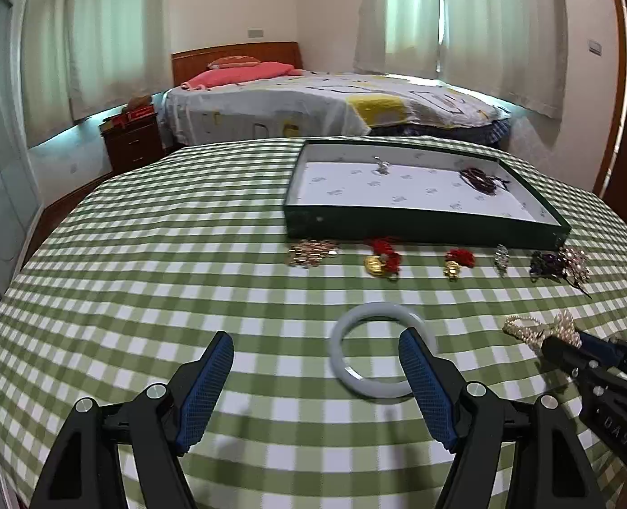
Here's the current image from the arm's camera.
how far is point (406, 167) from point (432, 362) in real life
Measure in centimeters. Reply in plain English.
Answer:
About 37.6 centimetres.
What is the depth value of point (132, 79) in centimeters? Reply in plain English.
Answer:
Estimated at 155.9 centimetres.
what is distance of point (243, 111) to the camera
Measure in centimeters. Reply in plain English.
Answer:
Approximately 94.9 centimetres.
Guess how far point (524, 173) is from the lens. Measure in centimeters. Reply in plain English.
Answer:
43.3 centimetres.
